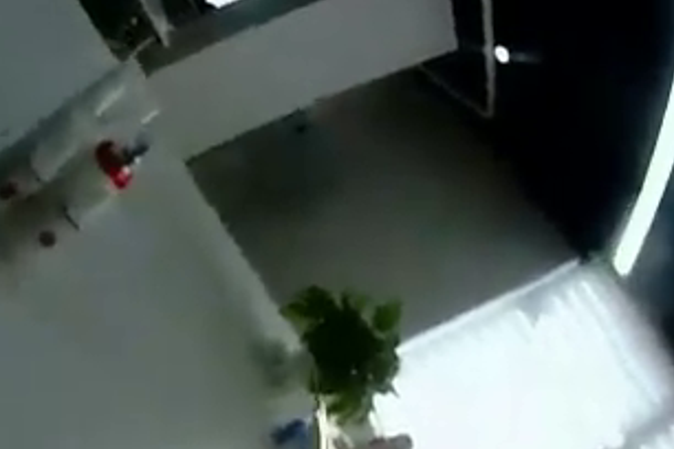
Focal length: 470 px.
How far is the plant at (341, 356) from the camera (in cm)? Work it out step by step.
Real span ≈ 34.6 cm
Opposite edges: (341, 293), (341, 423)
Span in pixels = 423 - 293 = 130 px
Distance = focal length · real span / span in pixels = 470 · 34.6 / 130 = 125.1 cm
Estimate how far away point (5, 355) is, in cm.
30.0
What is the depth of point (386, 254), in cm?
292.3
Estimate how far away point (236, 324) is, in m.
1.080
